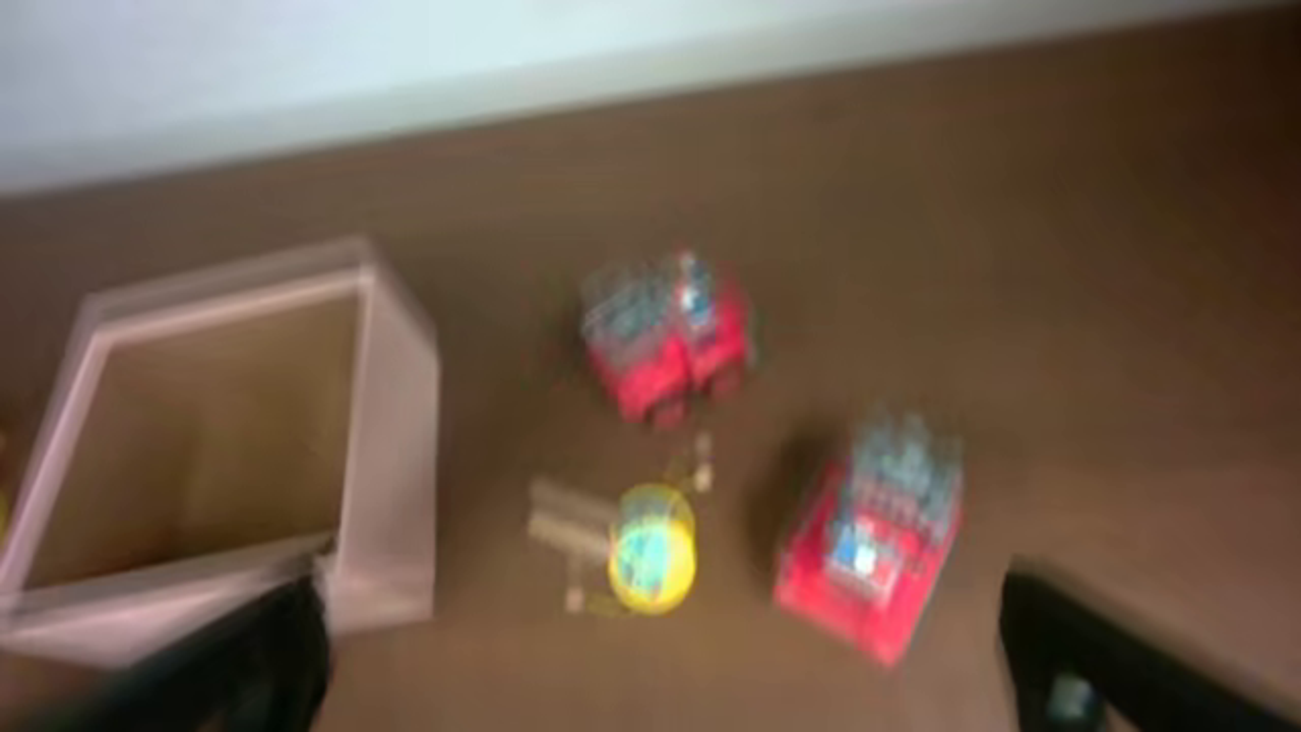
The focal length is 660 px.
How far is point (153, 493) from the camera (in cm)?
41.8
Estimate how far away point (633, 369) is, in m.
0.39
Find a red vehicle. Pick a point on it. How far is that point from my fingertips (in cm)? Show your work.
Where the fingertips would meet: pixel (643, 606), depth ≈ 9.5 cm
Red vehicle: pixel (665, 318), depth ≈ 38.1 cm
Ahead = object depth - fingertip depth = 38.1 - 9.5 = 28.6 cm
Right of the fingertips ≈ 1.2 cm
Down from the fingertips ≈ -6.1 cm
Total distance = sqrt(ahead^2 + right^2 + down^2) = sqrt(28.6^2 + 1.2^2 + (-6.1)^2) = 29.3 cm
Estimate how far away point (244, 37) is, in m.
0.58
